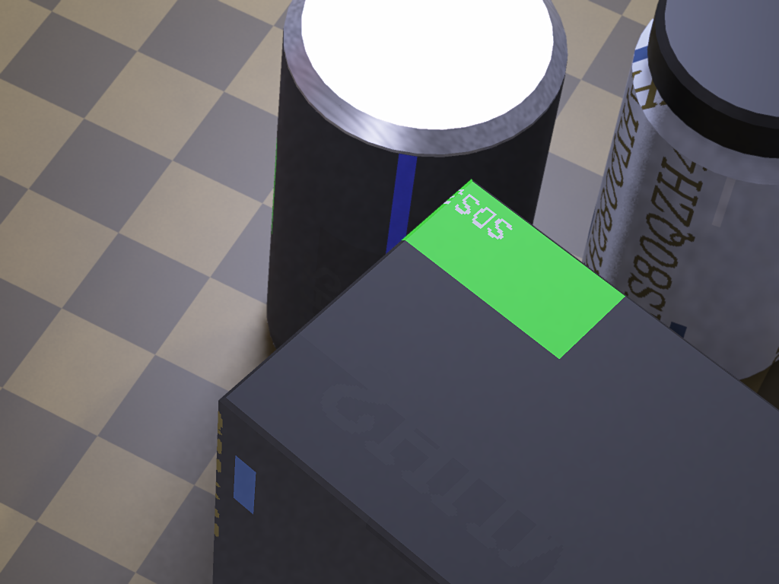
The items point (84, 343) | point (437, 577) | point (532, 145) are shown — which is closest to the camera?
point (437, 577)

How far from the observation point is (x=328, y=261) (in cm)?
57.2

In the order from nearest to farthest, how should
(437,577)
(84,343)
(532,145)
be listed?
(437,577)
(532,145)
(84,343)

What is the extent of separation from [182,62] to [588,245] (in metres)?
0.14

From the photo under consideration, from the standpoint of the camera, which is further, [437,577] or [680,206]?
[680,206]

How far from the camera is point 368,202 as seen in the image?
0.55 metres

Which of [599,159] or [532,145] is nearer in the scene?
[532,145]

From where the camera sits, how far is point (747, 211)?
567 millimetres

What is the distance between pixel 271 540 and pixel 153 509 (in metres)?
0.22

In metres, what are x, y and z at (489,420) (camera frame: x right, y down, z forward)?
(0.016, 0.020, 0.372)

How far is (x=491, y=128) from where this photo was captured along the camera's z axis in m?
0.53

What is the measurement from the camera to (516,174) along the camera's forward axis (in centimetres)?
54.7

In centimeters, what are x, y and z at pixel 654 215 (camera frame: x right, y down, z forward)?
(6.6, -1.9, 58.4)

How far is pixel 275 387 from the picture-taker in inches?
14.64

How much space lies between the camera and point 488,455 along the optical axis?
1.207ft

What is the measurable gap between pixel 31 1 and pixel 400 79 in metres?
0.20

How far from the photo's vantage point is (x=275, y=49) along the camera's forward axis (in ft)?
2.27

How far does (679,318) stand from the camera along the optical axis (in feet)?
2.00

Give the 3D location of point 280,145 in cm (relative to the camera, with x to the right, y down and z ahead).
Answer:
(-2.6, -3.5, 56.6)

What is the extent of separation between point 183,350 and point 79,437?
0.04m

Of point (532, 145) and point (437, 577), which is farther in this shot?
point (532, 145)

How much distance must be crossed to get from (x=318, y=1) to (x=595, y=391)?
194 millimetres

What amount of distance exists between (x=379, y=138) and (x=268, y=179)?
14.3 centimetres
